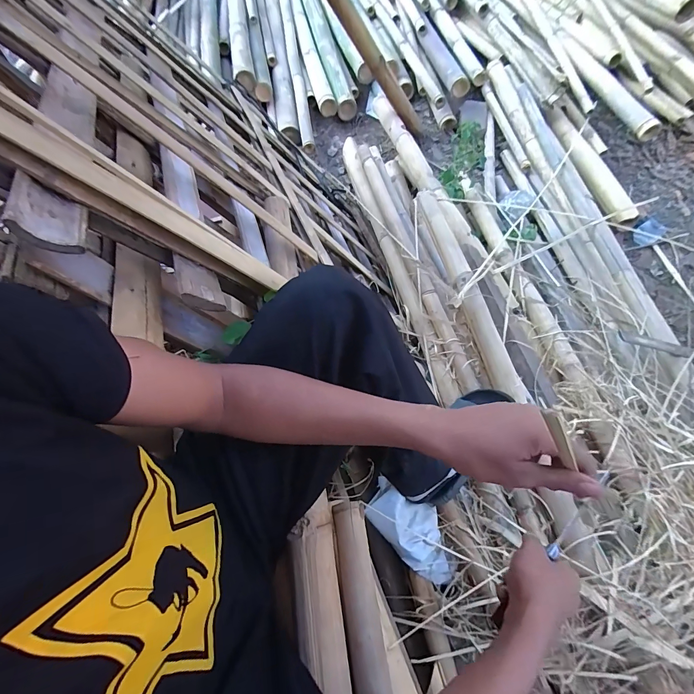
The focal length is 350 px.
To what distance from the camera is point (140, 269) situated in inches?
15.56

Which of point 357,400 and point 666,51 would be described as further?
point 666,51

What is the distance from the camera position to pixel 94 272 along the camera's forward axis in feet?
1.171

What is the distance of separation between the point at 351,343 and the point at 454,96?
1.555m

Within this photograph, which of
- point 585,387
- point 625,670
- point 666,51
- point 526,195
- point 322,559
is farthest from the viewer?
point 666,51

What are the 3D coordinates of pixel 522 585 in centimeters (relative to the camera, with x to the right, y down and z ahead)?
(16.9, 23.0, 34.0)

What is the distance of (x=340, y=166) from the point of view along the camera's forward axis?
150.3 cm

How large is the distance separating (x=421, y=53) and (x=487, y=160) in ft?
2.827

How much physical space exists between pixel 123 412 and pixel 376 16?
2443 millimetres

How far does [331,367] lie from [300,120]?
1.502 meters

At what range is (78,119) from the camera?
0.424 metres

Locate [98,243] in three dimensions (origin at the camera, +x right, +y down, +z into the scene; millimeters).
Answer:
(-306, -127, 433)

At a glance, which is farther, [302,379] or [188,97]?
[188,97]

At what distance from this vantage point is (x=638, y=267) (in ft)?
4.050

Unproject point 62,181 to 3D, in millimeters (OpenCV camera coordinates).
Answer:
(-240, -139, 297)

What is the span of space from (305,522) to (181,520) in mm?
179

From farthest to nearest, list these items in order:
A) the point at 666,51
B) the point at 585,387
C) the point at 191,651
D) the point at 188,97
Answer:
the point at 666,51, the point at 585,387, the point at 188,97, the point at 191,651

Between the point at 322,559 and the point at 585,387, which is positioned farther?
the point at 585,387

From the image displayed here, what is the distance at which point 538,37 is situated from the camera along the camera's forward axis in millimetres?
1692

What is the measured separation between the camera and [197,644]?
268 millimetres

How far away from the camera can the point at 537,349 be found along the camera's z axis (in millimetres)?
838

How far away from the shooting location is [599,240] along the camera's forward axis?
3.412ft

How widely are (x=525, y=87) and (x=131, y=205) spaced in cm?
172.9
